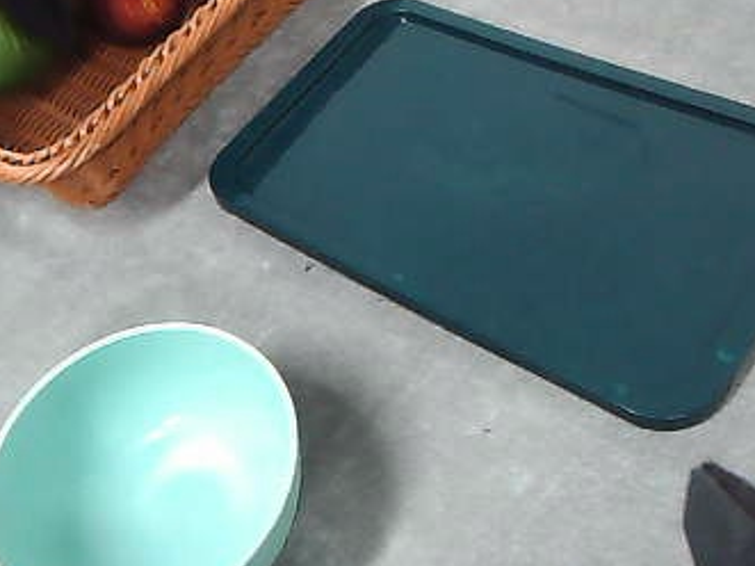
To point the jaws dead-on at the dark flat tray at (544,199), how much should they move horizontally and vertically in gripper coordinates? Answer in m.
right by 0.106 metres; down by 0.074 metres
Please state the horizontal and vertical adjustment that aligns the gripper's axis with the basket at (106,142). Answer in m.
left by 0.095 metres; down by 0.055 metres
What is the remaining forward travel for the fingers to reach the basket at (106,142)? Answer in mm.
367 millimetres
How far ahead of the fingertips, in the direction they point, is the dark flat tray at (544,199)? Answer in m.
0.337 metres
